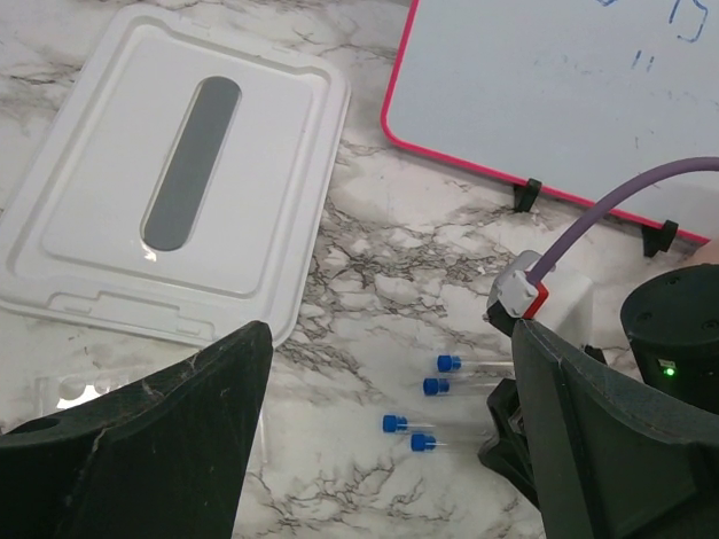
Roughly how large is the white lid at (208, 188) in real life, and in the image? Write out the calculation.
Real span ~ 21.2 cm
Edge pixels: (42, 149), (321, 215)
Span in the image = sqrt((321 - 42)**2 + (215 - 149)**2) = 287 px
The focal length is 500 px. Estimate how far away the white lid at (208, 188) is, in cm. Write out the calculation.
Depth = focal length * real span / span in the image = 500 * 21.2 / 287 = 36.9 cm
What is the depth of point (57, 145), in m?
0.374
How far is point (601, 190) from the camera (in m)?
0.479
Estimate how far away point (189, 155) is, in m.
0.399
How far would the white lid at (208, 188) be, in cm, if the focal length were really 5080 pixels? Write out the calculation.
Depth = focal length * real span / span in the image = 5080 * 21.2 / 287 = 375.2 cm
